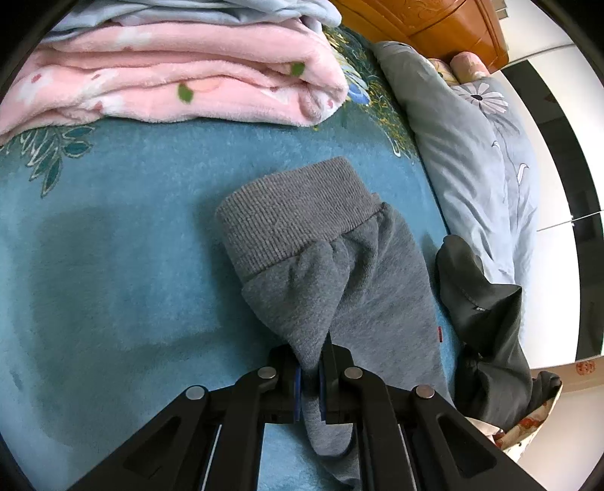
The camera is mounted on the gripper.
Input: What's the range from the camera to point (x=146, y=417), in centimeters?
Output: Maybe 8.5 cm.
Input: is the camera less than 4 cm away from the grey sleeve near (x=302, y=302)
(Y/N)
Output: N.
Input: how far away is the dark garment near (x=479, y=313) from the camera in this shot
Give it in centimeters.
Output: 25.0 cm from the camera.
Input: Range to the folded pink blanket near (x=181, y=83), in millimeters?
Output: Estimated at 109 mm.
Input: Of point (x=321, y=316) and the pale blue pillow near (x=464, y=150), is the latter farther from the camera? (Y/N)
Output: Y.
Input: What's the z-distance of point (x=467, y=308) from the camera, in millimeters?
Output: Looks like 254 mm.
